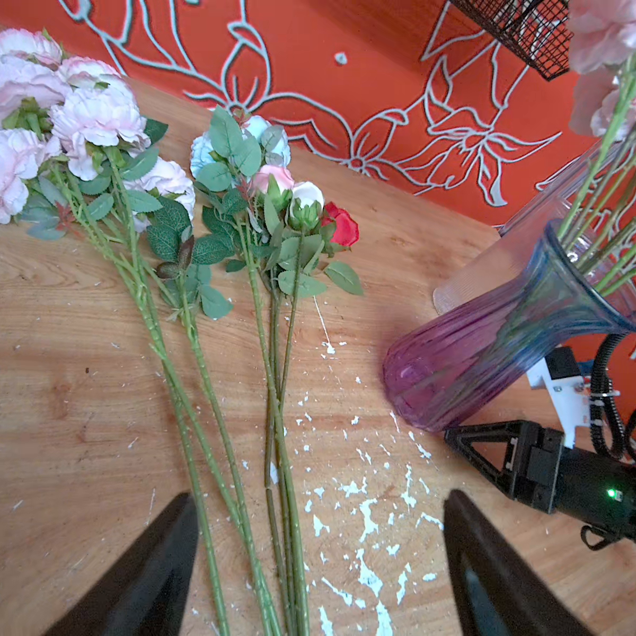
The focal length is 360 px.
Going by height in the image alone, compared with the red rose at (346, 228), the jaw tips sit lower.
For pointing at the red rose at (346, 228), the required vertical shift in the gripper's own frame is down.
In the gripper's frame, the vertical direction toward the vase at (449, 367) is down.
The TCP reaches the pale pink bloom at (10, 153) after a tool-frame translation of 22.9 cm to the left, 6.3 cm up and 23.0 cm forward.
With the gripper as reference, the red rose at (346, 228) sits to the right.
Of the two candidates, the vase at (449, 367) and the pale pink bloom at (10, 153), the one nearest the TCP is the vase.
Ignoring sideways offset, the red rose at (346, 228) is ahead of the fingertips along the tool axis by 39.8 cm.
